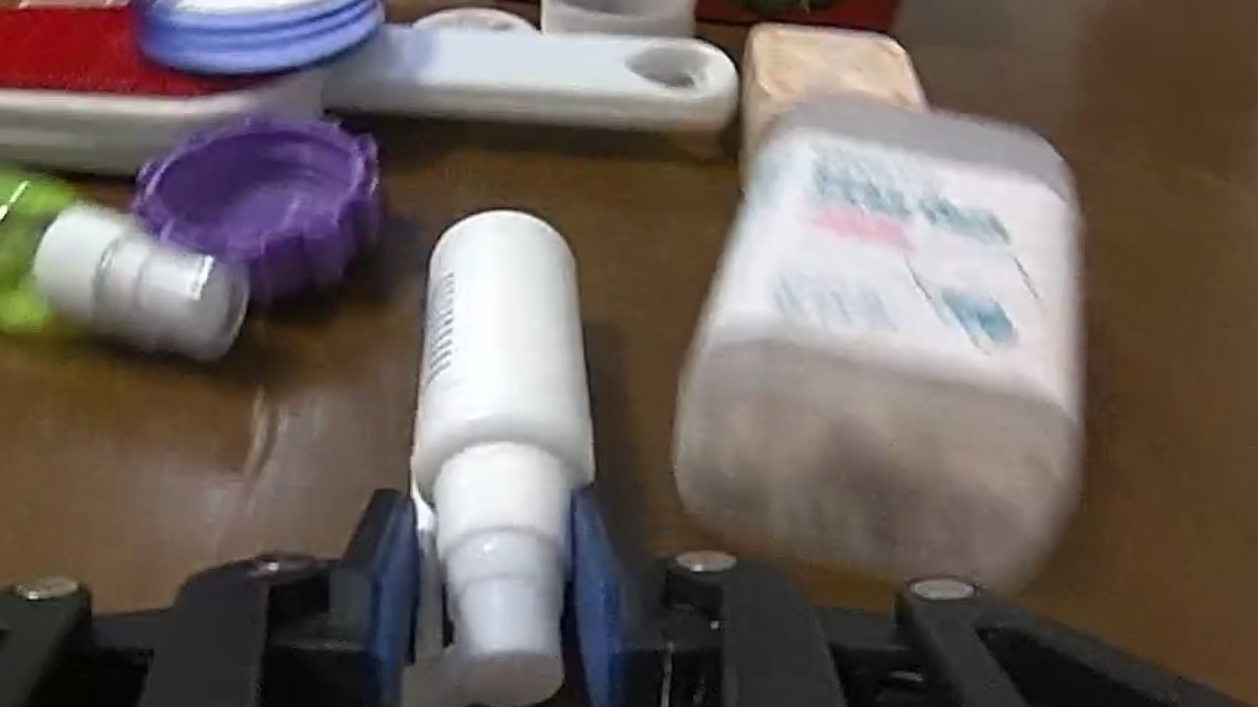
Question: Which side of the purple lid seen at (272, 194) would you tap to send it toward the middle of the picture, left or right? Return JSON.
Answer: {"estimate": "left"}

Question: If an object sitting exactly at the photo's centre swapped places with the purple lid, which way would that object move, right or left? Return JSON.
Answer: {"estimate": "left"}

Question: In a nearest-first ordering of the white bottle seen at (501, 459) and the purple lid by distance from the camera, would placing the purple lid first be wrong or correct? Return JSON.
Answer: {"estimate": "wrong"}

